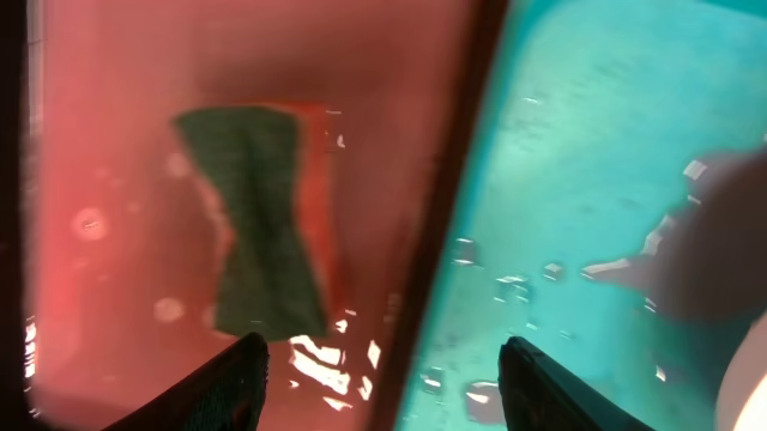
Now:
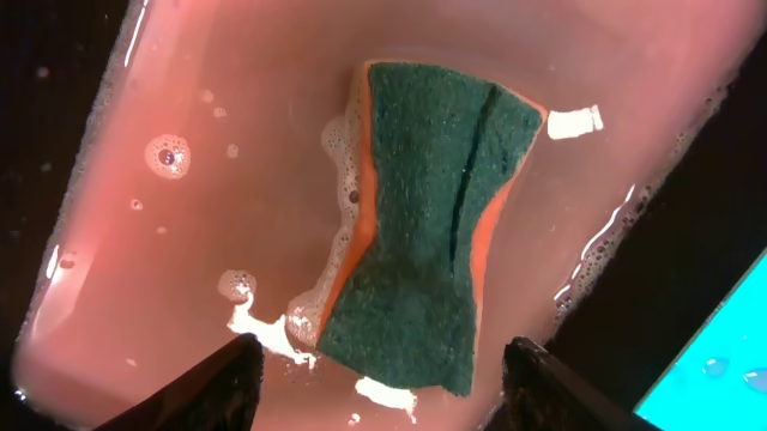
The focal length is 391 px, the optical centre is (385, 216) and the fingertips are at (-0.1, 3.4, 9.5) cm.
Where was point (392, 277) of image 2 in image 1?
[239, 263]
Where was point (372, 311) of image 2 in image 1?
[234, 292]
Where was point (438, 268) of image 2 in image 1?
[267, 248]
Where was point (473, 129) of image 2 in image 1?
[239, 143]
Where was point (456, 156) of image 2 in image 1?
[238, 165]
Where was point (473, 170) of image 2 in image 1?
[258, 171]
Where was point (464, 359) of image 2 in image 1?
[312, 310]
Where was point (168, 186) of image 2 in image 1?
[96, 244]
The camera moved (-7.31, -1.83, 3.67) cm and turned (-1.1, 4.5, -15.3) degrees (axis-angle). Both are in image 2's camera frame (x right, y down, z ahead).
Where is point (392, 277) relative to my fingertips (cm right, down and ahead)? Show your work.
In image 1: (239, 263)
Lens distortion: small
Without the rotation = (239, 263) rotated by (1.1, -4.5, 15.3) degrees = (197, 211)
Shift in x = 197 - 392 = -195 px
Pixels from centre = 197 - 385 = -188 px
Depth = (focal length * move right - pixels from centre * move ahead) / shift = (391 * (-7.31) - (-188) * 3.67) / (-195) = (-2858.21 - (-689.96)) / (-195) = -2168.25 / (-195) = 11.1 cm
Right of the camera = (x - centre x) * depth / focal length = (392 - 385) * 11.1 / 391 = 0.2 cm
Down from the camera = (y - centre y) * depth / focal length = (277 - 216) * 11.1 / 391 = 1.7 cm
Offset = (right, down, depth) - fingertips = (0.2, 1.7, 11.1) - (-0.1, 3.4, 9.5) = (0.3, -1.7, 1.6) cm
Is that point where the fingertips would close? no
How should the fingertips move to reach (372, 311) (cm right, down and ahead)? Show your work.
In image 1: (234, 292)
Lens distortion: small
Without the rotation = (234, 292) rotated by (1.1, -4.5, 15.3) degrees = (184, 239)
Shift in x = 184 - 372 = -188 px
Pixels from centre = 184 - 385 = -201 px
Depth = (focal length * move right - pixels from centre * move ahead) / shift = (391 * (-7.31) - (-201) * 3.67) / (-188) = (-2858.21 - (-737.67)) / (-188) = -2120.54 / (-188) = 11.3 cm
Right of the camera = (x - centre x) * depth / focal length = (372 - 385) * 11.3 / 391 = -0.4 cm
Down from the camera = (y - centre y) * depth / focal length = (311 - 216) * 11.3 / 391 = 2.7 cm
Offset = (right, down, depth) - fingertips = (-0.4, 2.7, 11.3) - (-0.1, 3.4, 9.5) = (-0.3, -0.7, 1.8) cm
Is that point where the fingertips would close? no
